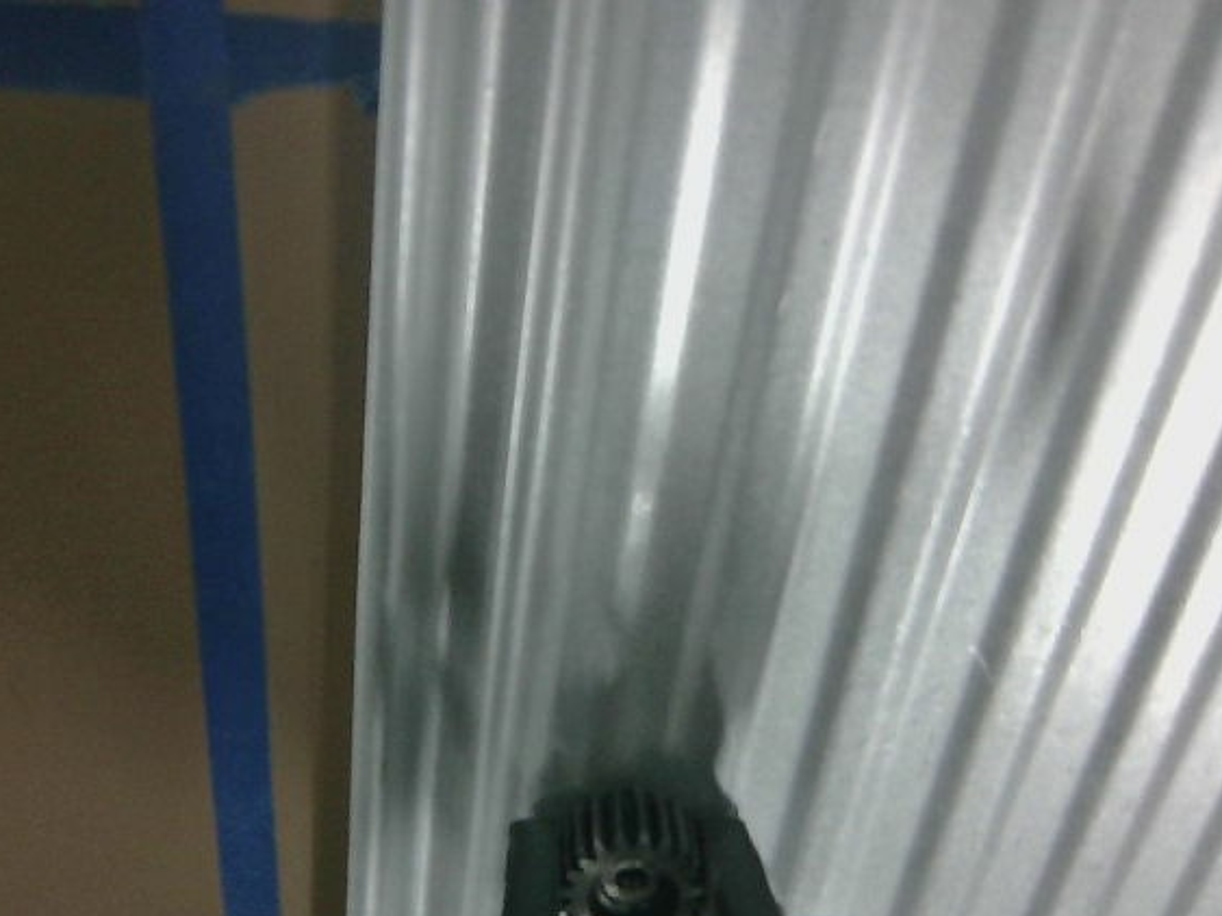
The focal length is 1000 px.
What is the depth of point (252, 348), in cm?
13.0
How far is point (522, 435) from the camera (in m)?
0.13
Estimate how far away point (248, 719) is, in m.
0.15
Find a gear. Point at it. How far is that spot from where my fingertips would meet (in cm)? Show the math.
Where the fingertips would meet: at (630, 891), depth ≈ 16.0 cm
Gear: at (632, 862), depth ≈ 14.4 cm
Ahead = object depth - fingertip depth = 14.4 - 16.0 = -1.6 cm
Right of the fingertips ≈ -0.1 cm
Down from the fingertips ≈ -1.0 cm
Distance = √(ahead² + right² + down²) = √((-1.6)² + (-0.1)² + (-1.0)²) = 1.9 cm
